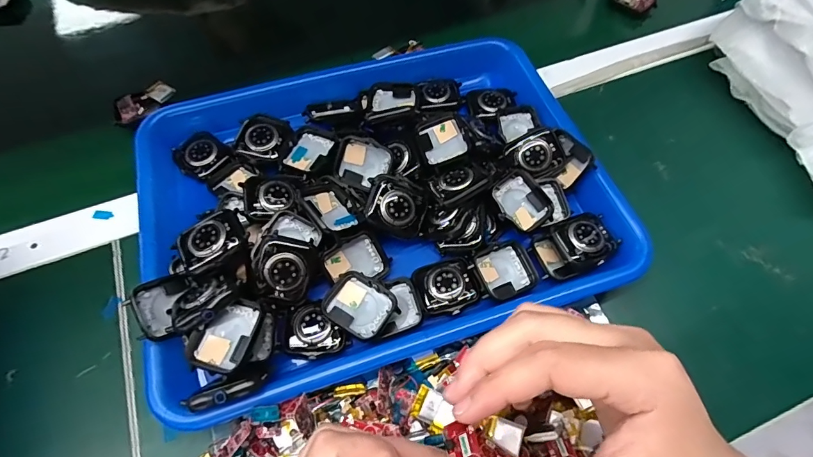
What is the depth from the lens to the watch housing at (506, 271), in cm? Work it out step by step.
Edges: (493, 245), (517, 295)
Real span across the line of sight ≈ 3.7 cm
Span in pixels = √((517 − 493)² + (295 − 245)²) = 55 px
Focal length ≈ 420 px
Depth = focal length × real span ÷ span in pixels = 420 × 3.7 ÷ 55 = 28.3 cm
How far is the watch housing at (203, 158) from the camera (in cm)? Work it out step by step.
Edges: (182, 171), (221, 141)
Real span across the line of sight ≈ 3.9 cm
Span in pixels = √((221 − 182)² + (171 − 141)²) = 49 px
Depth = focal length × real span ÷ span in pixels = 420 × 3.9 ÷ 49 = 33.4 cm
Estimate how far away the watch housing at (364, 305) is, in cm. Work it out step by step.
Edges: (333, 285), (385, 324)
Real span across the line of sight ≈ 4.2 cm
Span in pixels = √((385 − 333)² + (324 − 285)²) = 65 px
Depth = focal length × real span ÷ span in pixels = 420 × 4.2 ÷ 65 = 27.1 cm
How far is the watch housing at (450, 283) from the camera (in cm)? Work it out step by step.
Edges: (421, 302), (476, 279)
Real span across the line of sight ≈ 4.0 cm
Span in pixels = √((476 − 421)² + (302 − 279)²) = 60 px
Depth = focal length × real span ÷ span in pixels = 420 × 4.0 ÷ 60 = 28.0 cm
